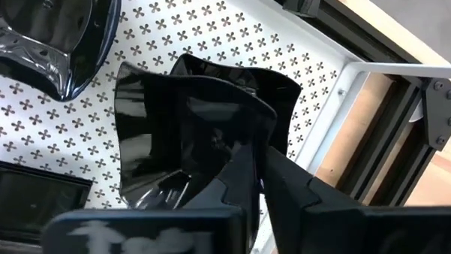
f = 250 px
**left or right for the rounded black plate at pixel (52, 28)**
From what I can see, left.

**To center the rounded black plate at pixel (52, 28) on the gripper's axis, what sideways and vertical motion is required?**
The gripper should go 11.9cm left and 5.4cm up.

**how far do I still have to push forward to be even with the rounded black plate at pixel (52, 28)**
Still 5.4cm.

